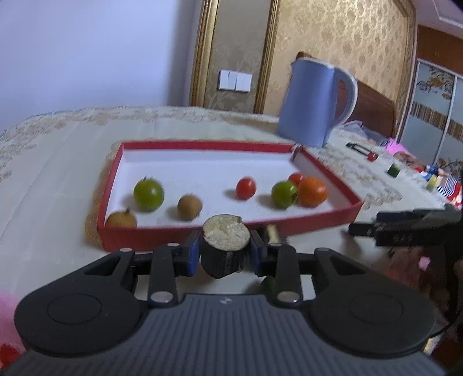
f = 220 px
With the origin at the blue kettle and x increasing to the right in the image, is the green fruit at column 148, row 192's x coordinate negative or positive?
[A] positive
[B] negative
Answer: [B]
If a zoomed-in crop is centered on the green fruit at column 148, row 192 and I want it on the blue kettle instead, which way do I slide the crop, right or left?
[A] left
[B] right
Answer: [B]
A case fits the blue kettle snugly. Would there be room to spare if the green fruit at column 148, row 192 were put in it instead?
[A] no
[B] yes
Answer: [B]
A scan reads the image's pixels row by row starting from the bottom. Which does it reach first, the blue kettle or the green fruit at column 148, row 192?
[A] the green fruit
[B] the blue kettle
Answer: [A]
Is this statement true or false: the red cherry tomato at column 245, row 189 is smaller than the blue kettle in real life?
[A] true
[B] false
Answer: [A]
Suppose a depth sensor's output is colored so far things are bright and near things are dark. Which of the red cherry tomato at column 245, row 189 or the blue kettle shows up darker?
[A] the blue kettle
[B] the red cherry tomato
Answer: [B]
